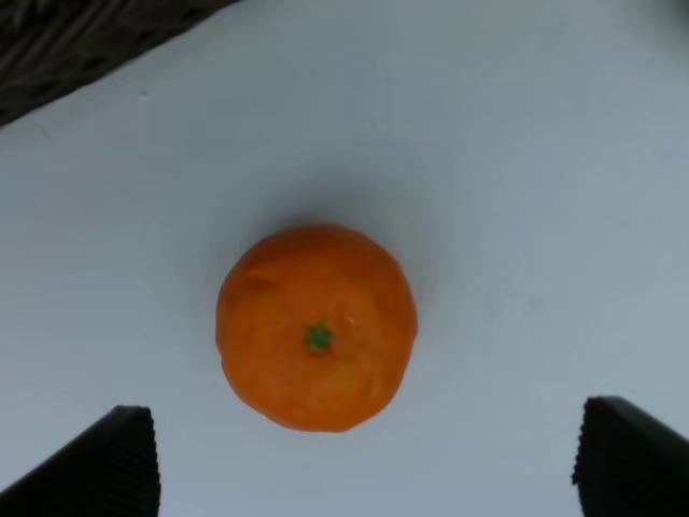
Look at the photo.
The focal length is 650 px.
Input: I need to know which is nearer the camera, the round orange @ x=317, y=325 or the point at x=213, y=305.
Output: the round orange @ x=317, y=325
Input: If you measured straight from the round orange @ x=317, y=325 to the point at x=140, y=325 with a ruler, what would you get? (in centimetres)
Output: ~10.1 centimeters
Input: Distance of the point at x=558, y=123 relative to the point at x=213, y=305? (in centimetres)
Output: ~15.4 centimeters
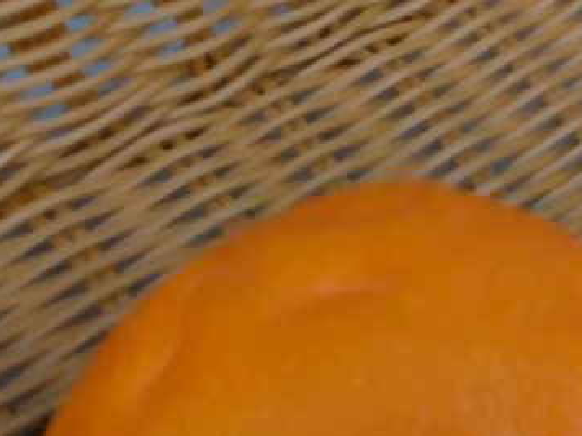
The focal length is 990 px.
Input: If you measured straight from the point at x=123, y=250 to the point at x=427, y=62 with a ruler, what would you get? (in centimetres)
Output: ~6.8 centimeters
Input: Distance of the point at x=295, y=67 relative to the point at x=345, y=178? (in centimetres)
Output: ~2.5 centimeters
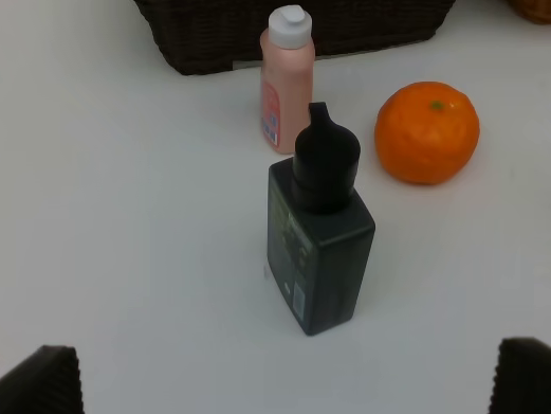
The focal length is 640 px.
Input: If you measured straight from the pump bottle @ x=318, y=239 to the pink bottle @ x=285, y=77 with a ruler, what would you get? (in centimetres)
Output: ~15.7 centimeters
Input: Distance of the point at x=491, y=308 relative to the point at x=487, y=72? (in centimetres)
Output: ~21.7 centimeters
